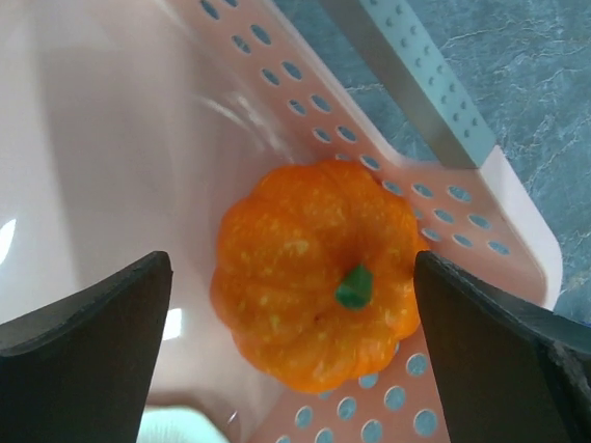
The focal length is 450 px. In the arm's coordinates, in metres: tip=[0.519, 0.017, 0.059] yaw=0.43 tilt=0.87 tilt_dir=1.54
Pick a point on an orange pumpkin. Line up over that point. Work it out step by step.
Orange pumpkin: pixel (319, 243)
Going straight down, the gripper lands at: (292, 259)
Offset right in the picture ~ 0.003 m
Offset up in the picture ~ 0.007 m
Picture right, in the arm's axes = (cos(yaw), sin(yaw)) = (cos(0.43), sin(0.43)) = (0.909, 0.417)
Picture up, in the arm's axes = (-sin(yaw), cos(yaw)) = (-0.417, 0.909)
Move = offset right * picture right + offset up * picture up = 0.003 * (0.909, 0.417) + 0.007 * (-0.417, 0.909) = (0.000, 0.008) m
New position = tip + move = (0.519, 0.017) + (0.000, 0.008) = (0.519, 0.025) m
Length of the move = sqrt(0.000**2 + 0.008**2) = 0.008 m
Lined up already (within 0.02 m)? 0.008 < 0.02, so yes
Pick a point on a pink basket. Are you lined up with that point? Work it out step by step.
Pink basket: pixel (92, 90)
Going straight down, the gripper lands at: (292, 259)
Offset right in the picture ~ -0.056 m
Offset up in the picture ~ 0.056 m
Picture right, in the arm's axes = (cos(yaw), sin(yaw)) = (cos(0.43), sin(0.43)) = (0.909, 0.417)
Picture up, in the arm's axes = (-sin(yaw), cos(yaw)) = (-0.417, 0.909)
Move = offset right * picture right + offset up * picture up = -0.056 * (0.909, 0.417) + 0.056 * (-0.417, 0.909) = (-0.074, 0.028) m
New position = tip + move = (0.519, 0.017) + (-0.074, 0.028) = (0.445, 0.045) m
Length of the move = sqrt((-0.074)**2 + 0.028**2) = 0.079 m
Lined up (within 0.02 m)? 0.079 >= 0.02, so no
